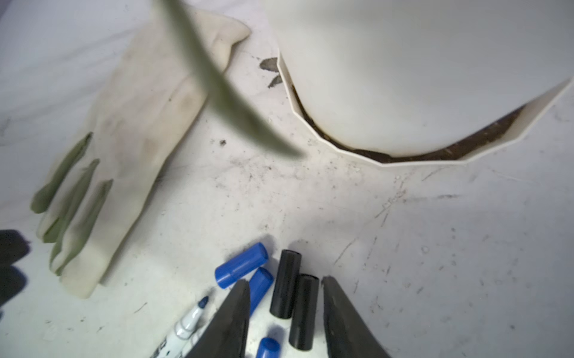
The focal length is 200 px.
Prompt: From this vantage point, how far off is the surface at <151, 204>?
(A) 16.9 centimetres
(B) 29.5 centimetres
Response: A

Prompt: What's the camera's distance to the surface at <174, 207>?
(A) 16.3 centimetres
(B) 9.6 centimetres
(C) 5.7 centimetres
(D) 3.3 centimetres
Response: A

Prompt: What's the distance from my viewpoint to the surface at <70, 188>?
(A) 17.9 centimetres
(B) 28.8 centimetres
Response: A

Prompt: Checking: how far is the surface at <276, 216> from my camera right now?
(A) 3.0 centimetres
(B) 5.1 centimetres
(C) 8.4 centimetres
(D) 14.0 centimetres
Response: D

Prompt: I need to know which is nearer the camera, the surface at <229, 242> or the surface at <53, 107>.
(A) the surface at <229, 242>
(B) the surface at <53, 107>
Response: A

Prompt: Is it more than 10 centimetres from the camera to the surface at <215, 177>?
(A) No
(B) Yes
Response: B

